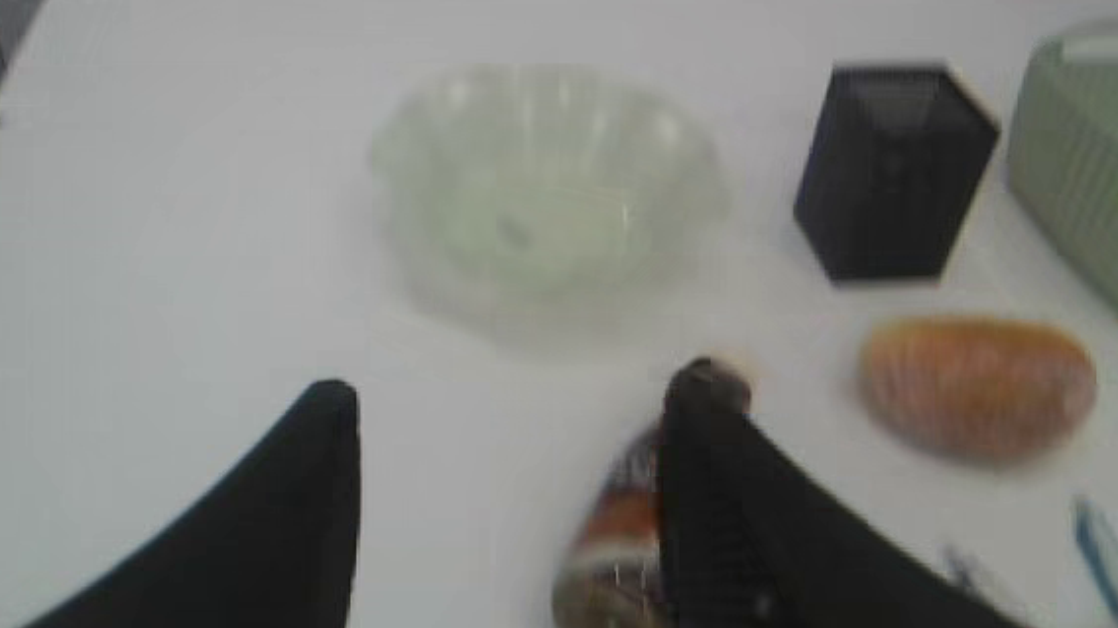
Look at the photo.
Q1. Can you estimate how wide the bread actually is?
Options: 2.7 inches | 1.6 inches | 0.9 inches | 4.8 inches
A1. 2.7 inches

